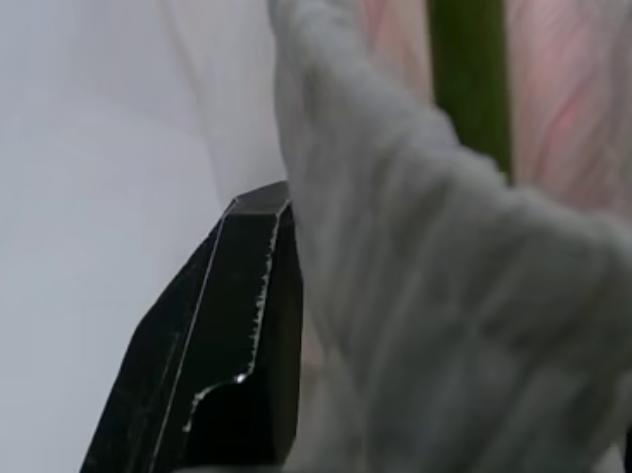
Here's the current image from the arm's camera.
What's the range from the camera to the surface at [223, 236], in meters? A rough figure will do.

It's 0.08 meters away.

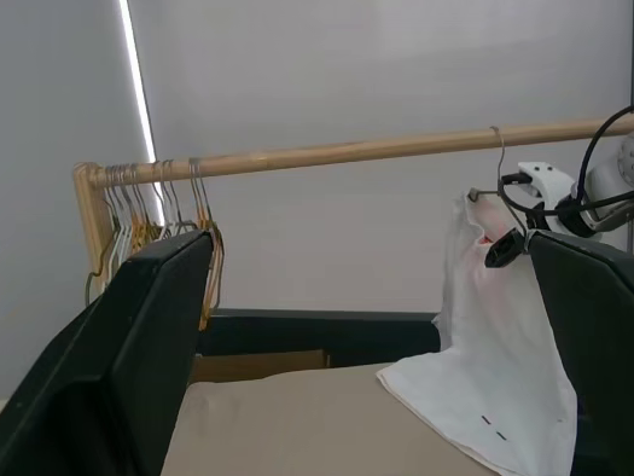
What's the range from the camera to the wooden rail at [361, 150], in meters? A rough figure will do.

It's 0.72 meters away.

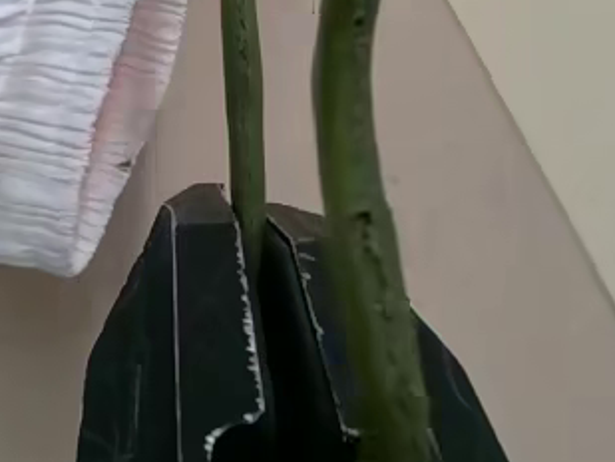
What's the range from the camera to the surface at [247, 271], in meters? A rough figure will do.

It's 0.07 meters away.

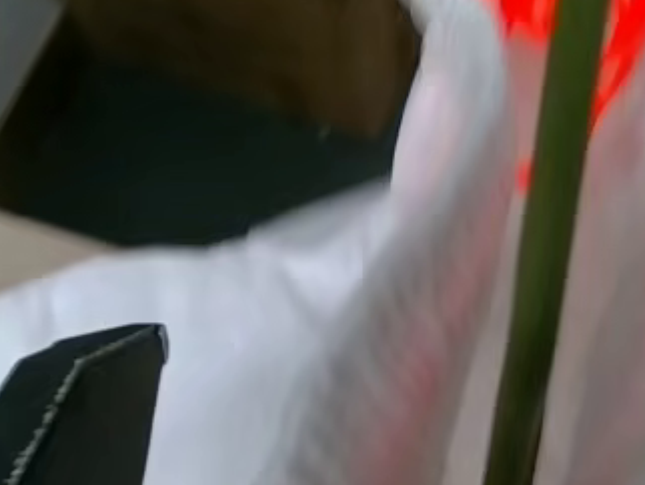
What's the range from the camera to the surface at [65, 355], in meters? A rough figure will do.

It's 0.08 meters away.

